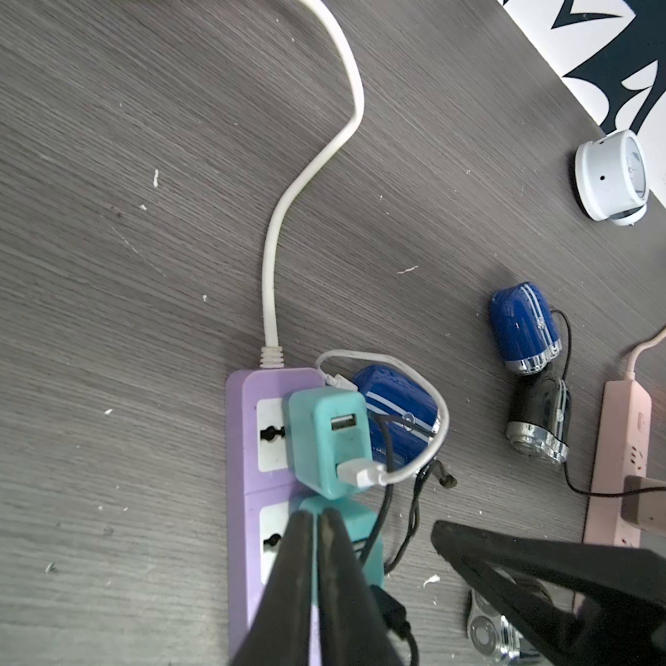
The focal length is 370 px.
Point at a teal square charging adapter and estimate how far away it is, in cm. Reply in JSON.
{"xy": [326, 412], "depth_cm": 15.7}
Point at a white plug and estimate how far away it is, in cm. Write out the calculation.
Pixel: (360, 473)
Edge pixels: (337, 473), (386, 473)
Apparent size = 386 - 337 = 49 px
Physical size ≈ 2.0 cm
Depth = focal length · physical size / apparent size = 370 · 2.0 / 49 = 15.1 cm
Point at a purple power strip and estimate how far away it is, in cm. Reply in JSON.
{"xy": [263, 487], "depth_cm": 17.8}
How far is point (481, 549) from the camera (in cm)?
14.5
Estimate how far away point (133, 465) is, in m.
0.183
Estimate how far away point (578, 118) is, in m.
0.470
